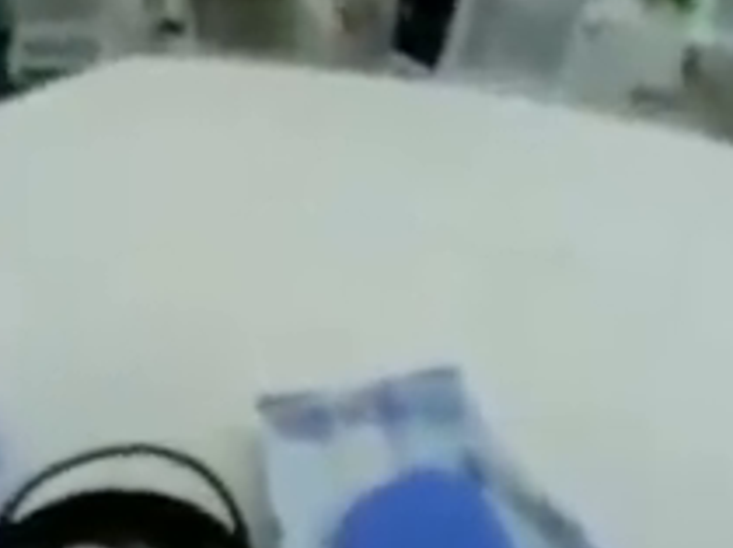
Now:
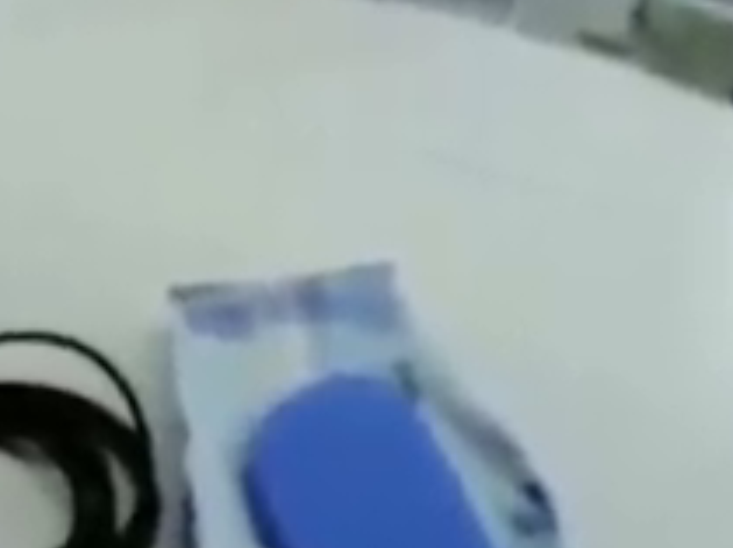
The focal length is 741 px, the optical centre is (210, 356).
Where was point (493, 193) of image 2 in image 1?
[551, 280]
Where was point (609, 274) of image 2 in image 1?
[661, 350]
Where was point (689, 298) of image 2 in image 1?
out of view
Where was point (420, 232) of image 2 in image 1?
[484, 325]
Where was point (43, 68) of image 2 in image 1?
[121, 179]
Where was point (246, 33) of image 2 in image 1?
[309, 131]
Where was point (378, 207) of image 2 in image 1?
[444, 304]
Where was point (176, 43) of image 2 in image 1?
[244, 147]
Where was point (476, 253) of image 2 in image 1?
[536, 342]
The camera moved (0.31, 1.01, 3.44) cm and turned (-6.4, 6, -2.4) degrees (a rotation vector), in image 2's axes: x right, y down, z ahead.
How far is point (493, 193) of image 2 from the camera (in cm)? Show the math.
Match in image 1: (551, 280)
Lens distortion: too large to triangulate
Depth by eye ≈ 46.5 cm
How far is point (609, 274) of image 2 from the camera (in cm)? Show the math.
Match in image 1: (661, 350)
Lens distortion: too large to triangulate
Depth by eye ≈ 39.8 cm
